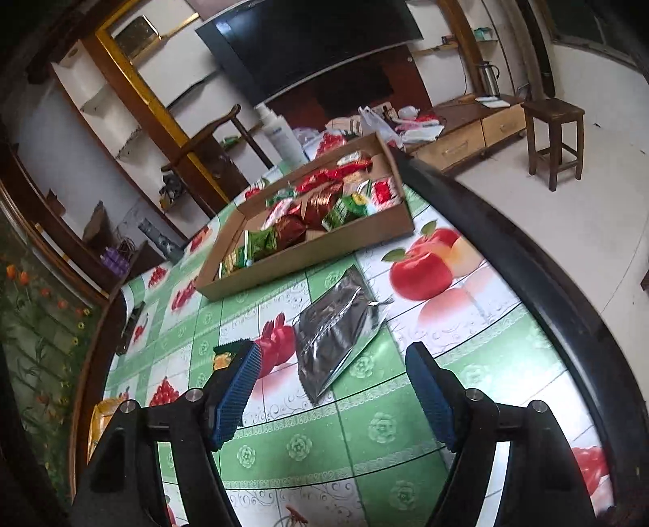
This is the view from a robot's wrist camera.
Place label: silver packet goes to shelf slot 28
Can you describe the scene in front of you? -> I'm looking over a dining table in a home, with an open box of wrapped snacks and a shiny packet lying on its cover. Behind it are a wooden chair, a large dark screen on the wall, shelves and a low cabinet with things piled on it. A small wooden stool stands on the pale floor to the right.
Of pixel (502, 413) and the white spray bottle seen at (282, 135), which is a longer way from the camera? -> the white spray bottle seen at (282, 135)
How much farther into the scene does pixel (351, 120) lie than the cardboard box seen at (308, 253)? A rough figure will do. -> about 996 millimetres
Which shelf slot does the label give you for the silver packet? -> The label says shelf slot 28.
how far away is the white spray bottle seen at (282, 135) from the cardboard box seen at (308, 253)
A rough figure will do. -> about 276 millimetres
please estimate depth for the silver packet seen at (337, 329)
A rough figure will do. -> about 190 millimetres
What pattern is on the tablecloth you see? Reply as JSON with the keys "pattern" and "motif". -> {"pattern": "green and white checks", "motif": "red fruit"}
